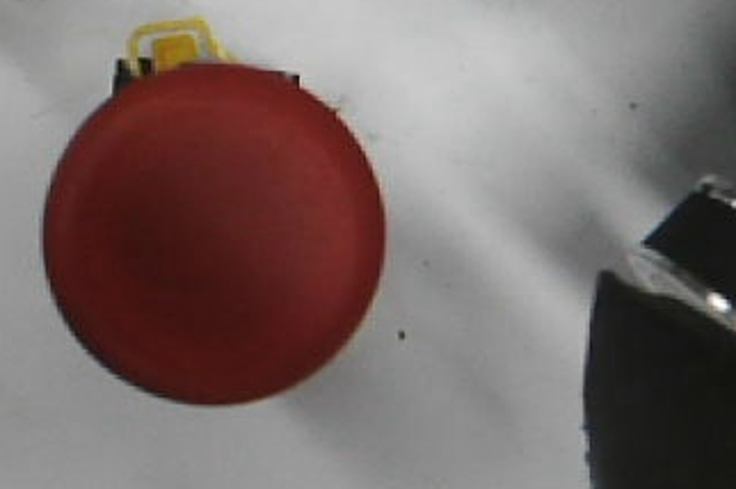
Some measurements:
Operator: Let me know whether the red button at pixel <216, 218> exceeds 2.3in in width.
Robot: no
